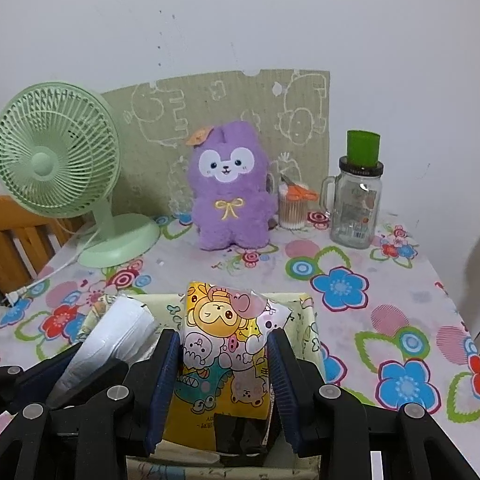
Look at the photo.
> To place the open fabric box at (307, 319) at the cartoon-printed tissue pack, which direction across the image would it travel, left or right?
Left
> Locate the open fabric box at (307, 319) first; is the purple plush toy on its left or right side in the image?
Left
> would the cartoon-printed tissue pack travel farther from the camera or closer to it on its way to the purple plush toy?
Farther
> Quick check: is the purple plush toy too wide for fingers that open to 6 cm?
Yes
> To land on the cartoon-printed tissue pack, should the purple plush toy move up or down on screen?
Down
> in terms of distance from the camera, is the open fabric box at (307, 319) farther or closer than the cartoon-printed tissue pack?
Farther
